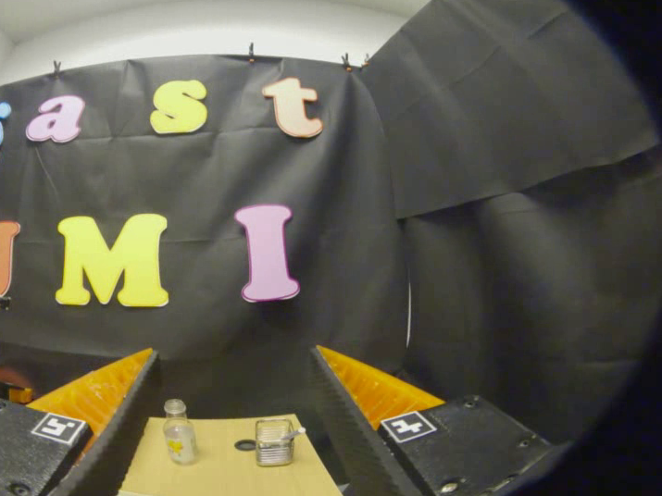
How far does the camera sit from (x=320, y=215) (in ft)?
2.956

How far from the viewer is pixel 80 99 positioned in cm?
62.7

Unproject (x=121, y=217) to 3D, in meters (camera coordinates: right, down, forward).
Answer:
(-0.585, -0.097, 0.687)

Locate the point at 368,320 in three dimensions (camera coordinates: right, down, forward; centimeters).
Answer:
(12.7, 25.1, 90.4)

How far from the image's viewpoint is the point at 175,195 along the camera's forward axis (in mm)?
758

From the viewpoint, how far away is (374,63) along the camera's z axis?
0.968 meters

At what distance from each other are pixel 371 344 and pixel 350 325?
0.109 meters

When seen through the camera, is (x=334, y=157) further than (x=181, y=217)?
Yes

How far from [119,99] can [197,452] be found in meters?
1.219

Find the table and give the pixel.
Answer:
(245, 491)

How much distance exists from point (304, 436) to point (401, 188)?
2.804ft

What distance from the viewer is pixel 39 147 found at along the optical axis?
0.559m

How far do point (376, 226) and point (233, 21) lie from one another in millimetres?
1635

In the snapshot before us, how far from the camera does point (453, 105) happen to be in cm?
70.1

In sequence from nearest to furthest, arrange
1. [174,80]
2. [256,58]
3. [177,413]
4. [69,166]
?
[177,413] → [69,166] → [174,80] → [256,58]

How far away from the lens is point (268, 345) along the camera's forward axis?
794 mm

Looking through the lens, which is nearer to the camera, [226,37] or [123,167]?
[123,167]

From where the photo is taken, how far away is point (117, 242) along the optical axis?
0.673m
